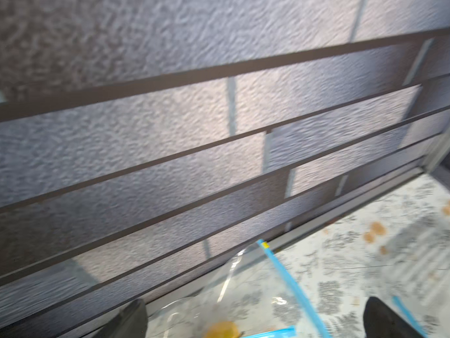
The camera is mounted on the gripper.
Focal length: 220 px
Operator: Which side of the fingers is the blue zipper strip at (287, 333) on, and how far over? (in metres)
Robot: right by 0.056
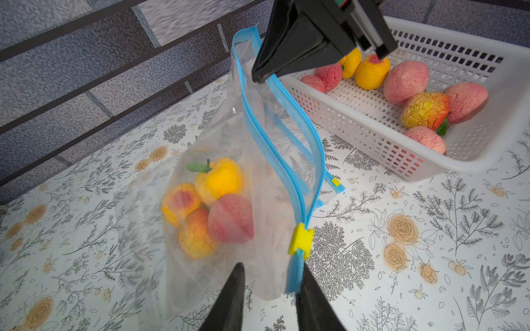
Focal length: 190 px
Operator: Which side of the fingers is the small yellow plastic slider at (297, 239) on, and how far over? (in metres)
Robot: right by 0.013
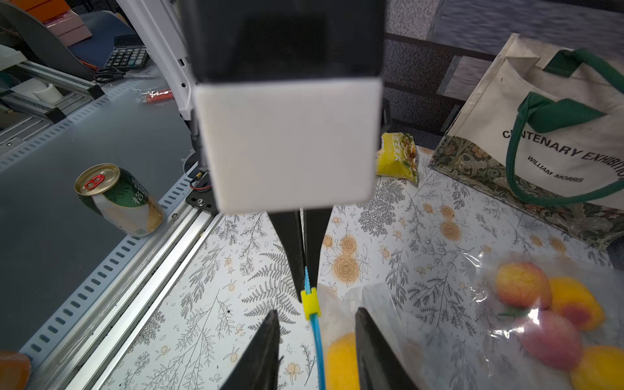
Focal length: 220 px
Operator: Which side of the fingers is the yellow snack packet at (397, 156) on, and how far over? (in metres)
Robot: right by 0.172
